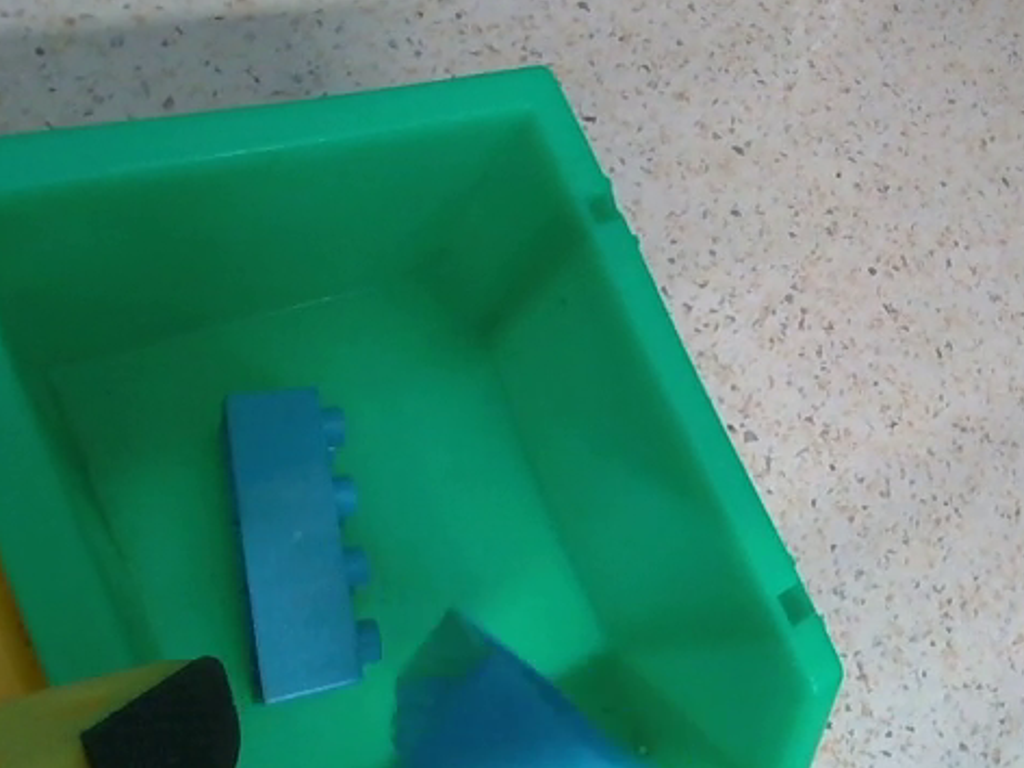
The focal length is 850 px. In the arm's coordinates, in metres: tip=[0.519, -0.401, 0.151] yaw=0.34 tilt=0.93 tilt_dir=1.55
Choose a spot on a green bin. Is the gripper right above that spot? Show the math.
Green bin: pixel (254, 113)
Spot straight below the gripper: (473, 713)
Offset right in the picture ~ -0.052 m
Offset up in the picture ~ 0.101 m
Picture right, in the arm's axes = (cos(yaw), sin(yaw)) = (cos(0.34), sin(0.34)) = (0.943, 0.333)
Picture up, in the arm's axes = (-sin(yaw), cos(yaw)) = (-0.333, 0.943)
Move = offset right * picture right + offset up * picture up = -0.052 * (0.943, 0.333) + 0.101 * (-0.333, 0.943) = (-0.083, 0.078) m
Target = tip + move = (0.519, -0.401) + (-0.083, 0.078) = (0.436, -0.323) m
Length of the move = sqrt((-0.083)**2 + 0.078**2) = 0.114 m
Lined up (within 0.02 m)? 0.114 >= 0.02, so no
